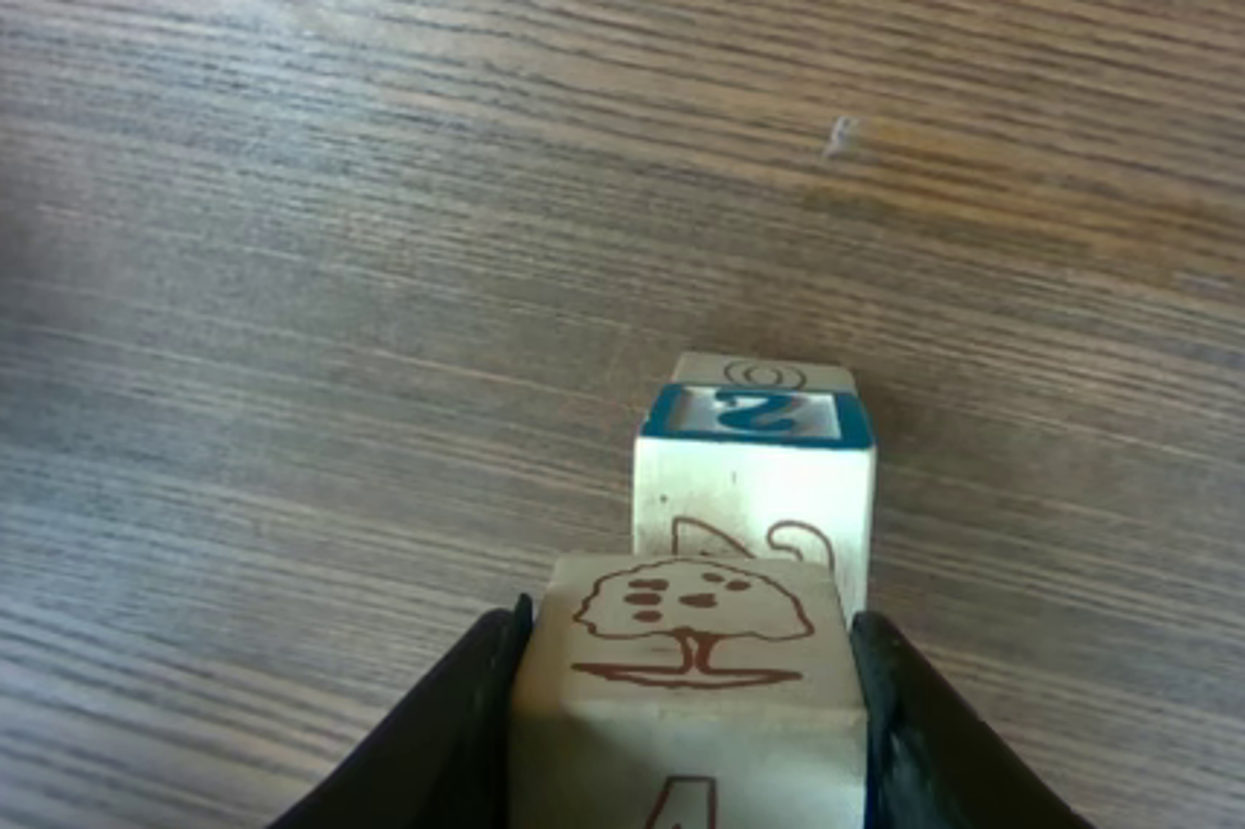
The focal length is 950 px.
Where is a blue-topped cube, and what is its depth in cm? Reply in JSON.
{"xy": [757, 461], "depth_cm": 11.4}
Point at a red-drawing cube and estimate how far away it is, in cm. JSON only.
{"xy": [693, 621], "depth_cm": 9.1}
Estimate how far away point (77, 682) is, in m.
0.200
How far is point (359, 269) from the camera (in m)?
0.179
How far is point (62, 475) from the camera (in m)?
0.192
